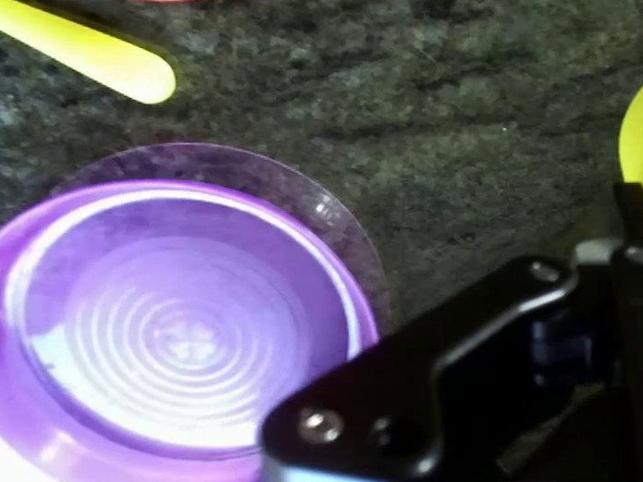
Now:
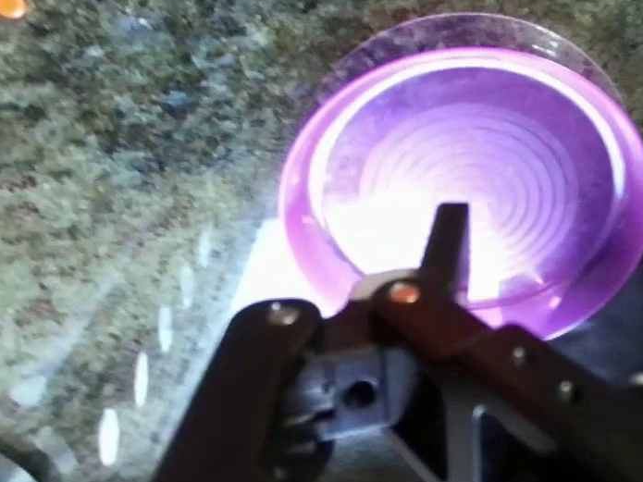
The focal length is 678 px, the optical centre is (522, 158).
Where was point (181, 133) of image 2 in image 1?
out of view
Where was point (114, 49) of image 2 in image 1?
out of view
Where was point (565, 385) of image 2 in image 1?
on the gripper
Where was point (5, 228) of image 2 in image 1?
out of view
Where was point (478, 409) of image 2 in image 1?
on the gripper
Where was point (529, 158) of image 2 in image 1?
[267, 311]
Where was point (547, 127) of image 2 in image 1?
[292, 284]
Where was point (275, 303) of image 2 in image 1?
on the gripper
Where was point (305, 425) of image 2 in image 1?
on the gripper
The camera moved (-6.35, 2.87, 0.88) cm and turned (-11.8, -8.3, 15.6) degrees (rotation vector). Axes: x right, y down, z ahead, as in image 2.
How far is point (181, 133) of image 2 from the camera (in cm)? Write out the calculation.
In image 1: out of view, so can't triangulate
Depth: about 32.3 cm
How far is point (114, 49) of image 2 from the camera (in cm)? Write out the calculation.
In image 1: out of view, so can't triangulate
Depth: about 29.9 cm
